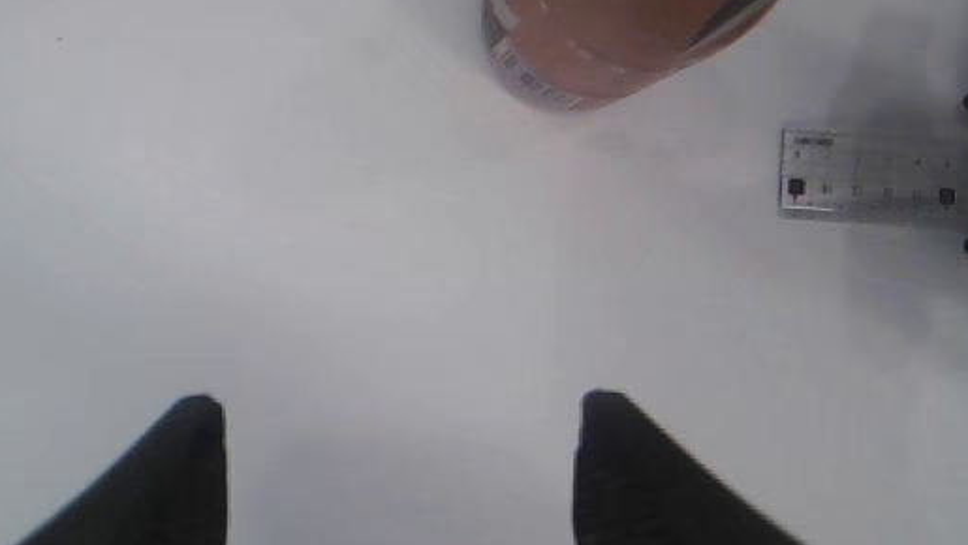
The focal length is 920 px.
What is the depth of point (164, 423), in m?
0.109
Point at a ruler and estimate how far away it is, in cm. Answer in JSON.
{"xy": [846, 177], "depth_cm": 29.5}
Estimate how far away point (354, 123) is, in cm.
27.1
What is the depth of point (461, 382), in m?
0.272
